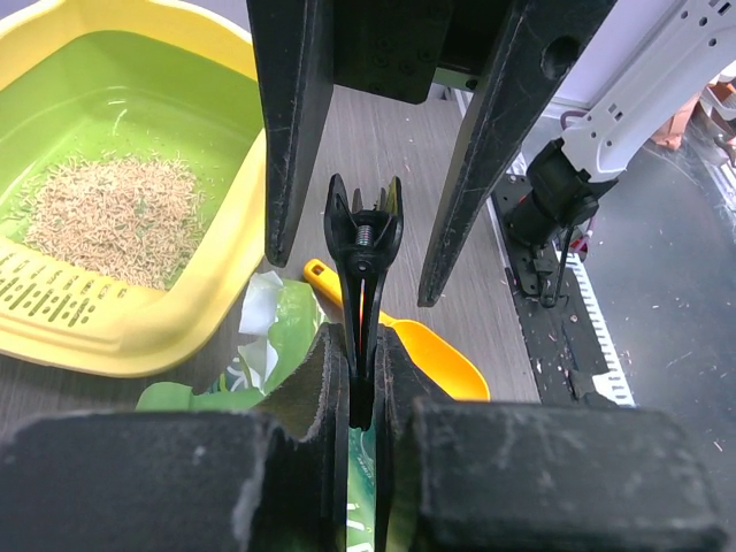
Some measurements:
Measured from the camera, is the surface at [298, 168] farther than the surface at [400, 359]? Answer yes or no.
yes
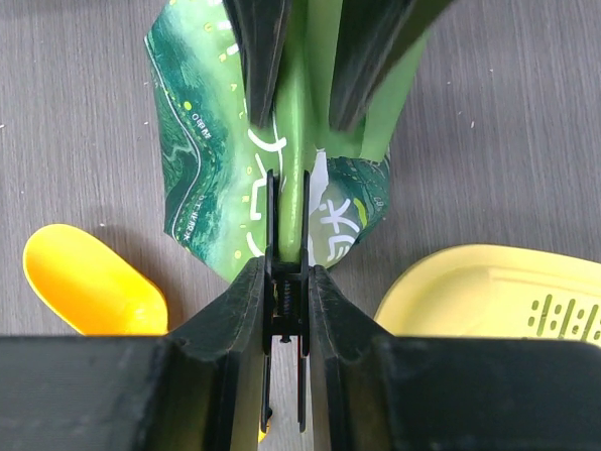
Measured from the camera, is the surface at [436, 294] farther than the surface at [580, 208]? Answer yes or no.
no
